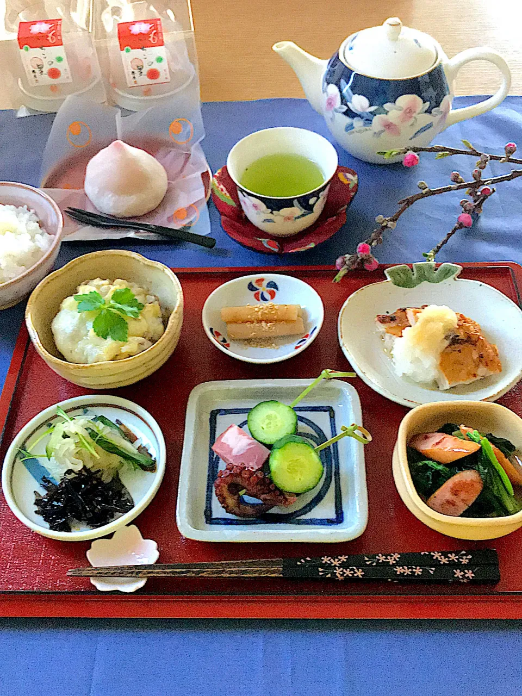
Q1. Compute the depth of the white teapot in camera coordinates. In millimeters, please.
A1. 551 millimeters

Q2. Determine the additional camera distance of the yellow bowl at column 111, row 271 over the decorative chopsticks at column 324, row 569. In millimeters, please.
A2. 95 millimeters

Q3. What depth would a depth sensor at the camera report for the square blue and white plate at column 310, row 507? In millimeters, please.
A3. 463 millimeters

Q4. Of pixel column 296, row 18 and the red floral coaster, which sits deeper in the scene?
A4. pixel column 296, row 18

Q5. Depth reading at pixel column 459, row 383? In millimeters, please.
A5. 495 millimeters

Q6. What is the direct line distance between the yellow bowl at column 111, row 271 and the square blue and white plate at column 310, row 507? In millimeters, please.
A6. 199 millimeters

